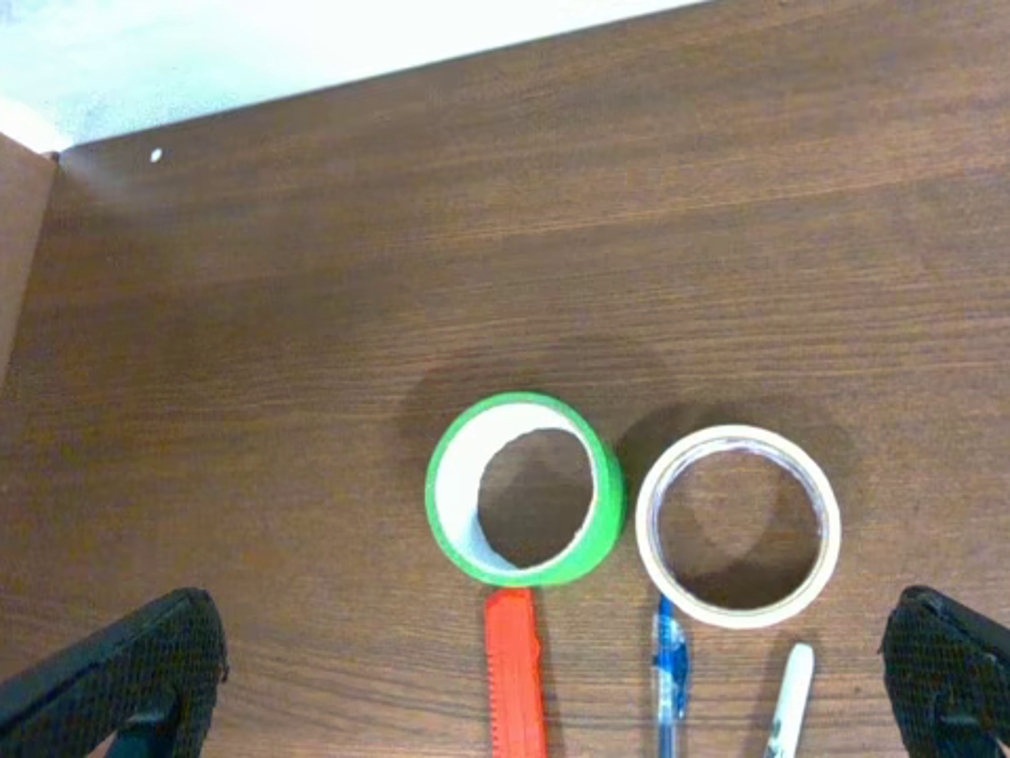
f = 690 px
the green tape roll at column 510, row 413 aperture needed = 0.09 metres
